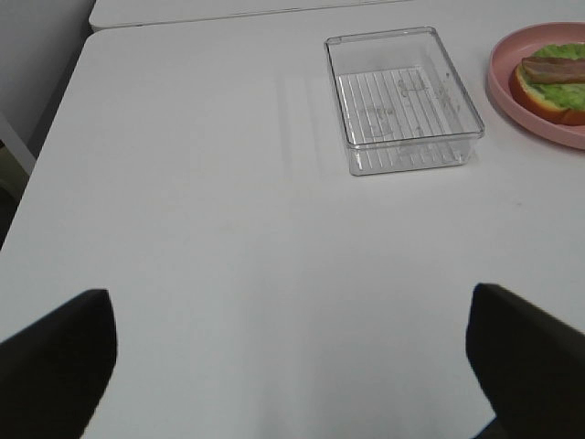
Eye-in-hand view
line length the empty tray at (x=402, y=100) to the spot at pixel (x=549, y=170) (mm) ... 177
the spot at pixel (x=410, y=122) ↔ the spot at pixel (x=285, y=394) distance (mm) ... 327
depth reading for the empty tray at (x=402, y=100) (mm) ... 542
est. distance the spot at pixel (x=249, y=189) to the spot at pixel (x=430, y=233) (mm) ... 184
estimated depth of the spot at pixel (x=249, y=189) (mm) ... 467
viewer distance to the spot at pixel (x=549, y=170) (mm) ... 458
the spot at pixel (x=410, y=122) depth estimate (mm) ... 517
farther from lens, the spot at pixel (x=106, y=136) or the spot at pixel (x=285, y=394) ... spot at pixel (x=106, y=136)
